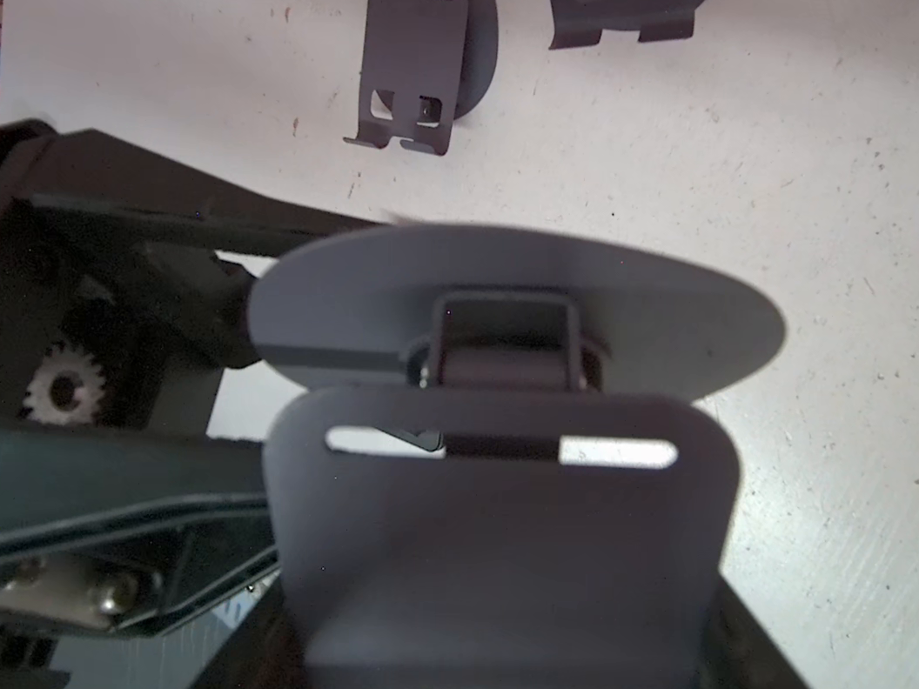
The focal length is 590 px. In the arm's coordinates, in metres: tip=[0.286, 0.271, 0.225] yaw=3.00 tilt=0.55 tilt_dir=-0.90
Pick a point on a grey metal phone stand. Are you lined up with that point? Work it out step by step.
Grey metal phone stand: at (499, 552)
Going straight down, the gripper lands at: (505, 592)
Error right in the picture ~ 0.007 m
Error up in the picture ~ 0.017 m
Picture right, in the arm's axes = (cos(yaw), sin(yaw)) = (cos(3.00), sin(3.00)) = (-0.990, 0.141)
Picture up, in the arm's axes = (-sin(yaw), cos(yaw)) = (-0.141, -0.990)
Move = error right * picture right + error up * picture up = 0.007 * (-0.990, 0.141) + 0.017 * (-0.141, -0.990) = (-0.009, -0.016) m
Target = tip + move = (0.286, 0.271) + (-0.009, -0.016) = (0.277, 0.255) m
Length of the move = sqrt((-0.009)**2 + (-0.016)**2) = 0.018 m
Lined up (within 0.02 m)? 0.018 < 0.02, so yes
